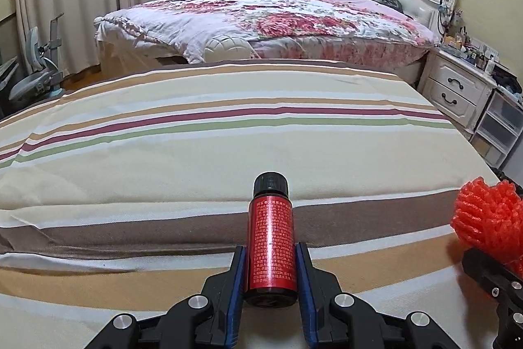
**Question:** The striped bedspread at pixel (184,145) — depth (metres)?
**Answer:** Approx. 0.195 metres

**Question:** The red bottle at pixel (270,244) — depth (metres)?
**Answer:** Approx. 0.108 metres

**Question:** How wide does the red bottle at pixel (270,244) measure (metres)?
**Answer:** Approx. 0.021 metres

